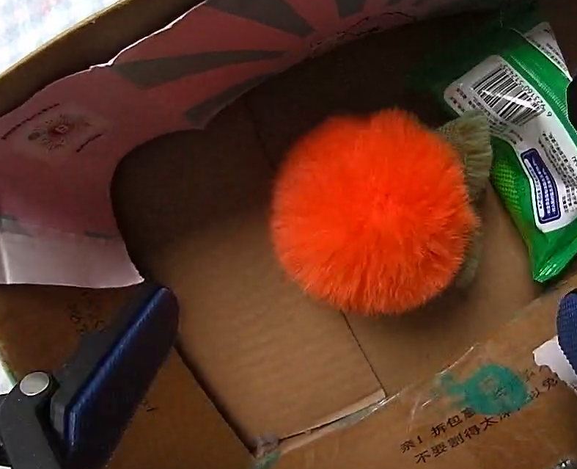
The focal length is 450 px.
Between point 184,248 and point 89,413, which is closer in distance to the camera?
point 89,413

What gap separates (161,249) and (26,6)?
0.151 m

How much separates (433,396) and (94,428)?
0.128 metres

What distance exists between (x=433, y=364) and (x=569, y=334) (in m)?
0.098

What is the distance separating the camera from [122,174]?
18.8 centimetres

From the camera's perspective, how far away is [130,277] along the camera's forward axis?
6.95 inches

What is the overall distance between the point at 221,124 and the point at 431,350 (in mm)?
131

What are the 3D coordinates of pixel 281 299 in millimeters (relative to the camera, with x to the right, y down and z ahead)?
(-3, 27, 186)

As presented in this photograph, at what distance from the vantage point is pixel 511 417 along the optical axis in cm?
12.3

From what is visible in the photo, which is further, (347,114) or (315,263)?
(347,114)

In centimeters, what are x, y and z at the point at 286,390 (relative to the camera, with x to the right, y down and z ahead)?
(-0.3, 6.9, 19.2)

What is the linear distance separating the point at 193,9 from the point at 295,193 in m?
0.065

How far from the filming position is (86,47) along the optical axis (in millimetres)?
106

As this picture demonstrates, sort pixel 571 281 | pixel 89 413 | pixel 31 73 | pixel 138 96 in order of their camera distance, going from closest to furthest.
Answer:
1. pixel 89 413
2. pixel 31 73
3. pixel 138 96
4. pixel 571 281

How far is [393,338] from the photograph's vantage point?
18.7 cm

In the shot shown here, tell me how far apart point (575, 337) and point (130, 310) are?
105 mm

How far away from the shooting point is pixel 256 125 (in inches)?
7.11

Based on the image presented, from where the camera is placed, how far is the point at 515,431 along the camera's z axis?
11.7 cm

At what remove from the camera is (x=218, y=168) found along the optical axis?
7.23 inches

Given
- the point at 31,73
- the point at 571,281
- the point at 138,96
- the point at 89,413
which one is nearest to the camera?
the point at 89,413

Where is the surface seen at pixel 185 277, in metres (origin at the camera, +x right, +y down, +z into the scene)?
(-0.044, 0.019, 0.188)

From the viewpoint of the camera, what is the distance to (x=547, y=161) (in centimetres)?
14.6

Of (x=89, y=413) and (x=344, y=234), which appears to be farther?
(x=344, y=234)
